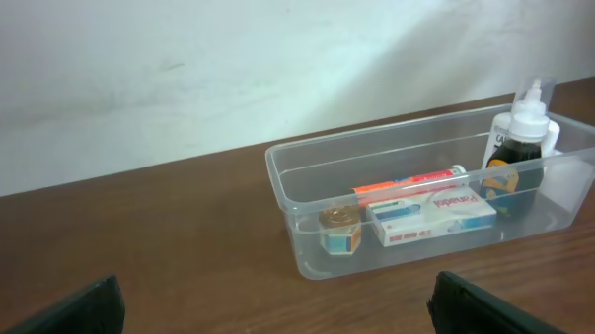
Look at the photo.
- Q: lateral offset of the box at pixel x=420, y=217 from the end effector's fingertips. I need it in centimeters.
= 13.1 right
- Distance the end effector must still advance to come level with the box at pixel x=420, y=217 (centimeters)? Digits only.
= 18.1
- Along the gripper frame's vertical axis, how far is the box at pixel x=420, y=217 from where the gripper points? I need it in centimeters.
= 9.2 down
